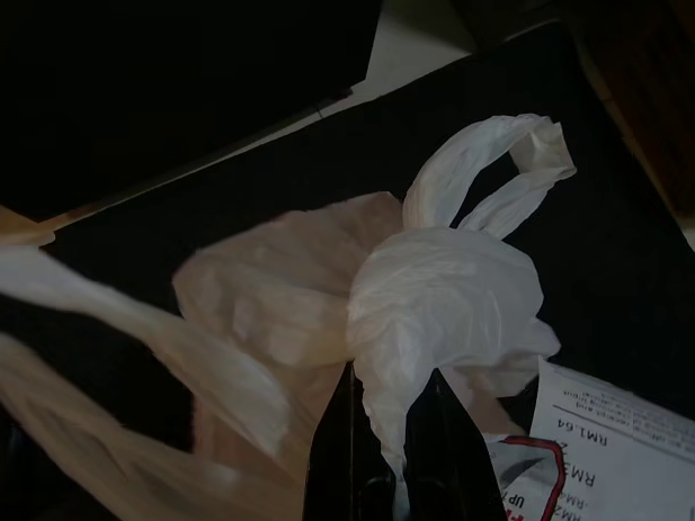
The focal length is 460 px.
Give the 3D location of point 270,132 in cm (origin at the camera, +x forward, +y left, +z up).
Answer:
(76.1, 12.8, 21.5)

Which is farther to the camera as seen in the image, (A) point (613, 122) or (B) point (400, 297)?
(A) point (613, 122)

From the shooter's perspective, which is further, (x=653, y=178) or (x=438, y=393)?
(x=653, y=178)

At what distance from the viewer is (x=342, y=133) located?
77.6cm

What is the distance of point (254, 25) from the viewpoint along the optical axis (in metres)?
0.473

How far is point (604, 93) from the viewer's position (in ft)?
2.545

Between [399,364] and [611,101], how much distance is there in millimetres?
867

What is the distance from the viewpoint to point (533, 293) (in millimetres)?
127

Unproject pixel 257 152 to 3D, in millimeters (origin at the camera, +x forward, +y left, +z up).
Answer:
(753, 149, 179)

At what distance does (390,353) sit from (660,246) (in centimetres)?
81.8

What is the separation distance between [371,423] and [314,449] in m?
0.010

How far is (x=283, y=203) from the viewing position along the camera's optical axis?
2.404 ft

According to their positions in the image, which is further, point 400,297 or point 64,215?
point 64,215

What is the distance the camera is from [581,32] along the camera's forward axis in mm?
799

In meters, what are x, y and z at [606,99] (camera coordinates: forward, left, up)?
(0.792, -0.451, 0.281)

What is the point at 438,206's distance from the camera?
0.133 m

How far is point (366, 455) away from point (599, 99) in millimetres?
913

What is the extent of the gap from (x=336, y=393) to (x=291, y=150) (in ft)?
2.349

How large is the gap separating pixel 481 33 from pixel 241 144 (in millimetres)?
463

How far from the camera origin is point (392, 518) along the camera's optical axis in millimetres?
70

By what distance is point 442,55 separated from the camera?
32.81 inches
